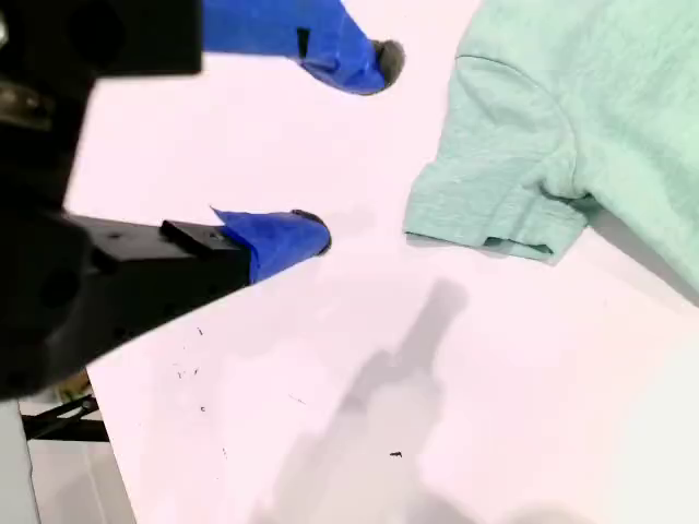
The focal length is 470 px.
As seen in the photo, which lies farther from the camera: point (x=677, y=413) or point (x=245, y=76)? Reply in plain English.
Looking at point (x=677, y=413) and point (x=245, y=76), the one further back is point (x=245, y=76).
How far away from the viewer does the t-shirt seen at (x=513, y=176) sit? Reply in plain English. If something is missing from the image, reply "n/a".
The depth of the t-shirt seen at (x=513, y=176) is 16.8 centimetres.
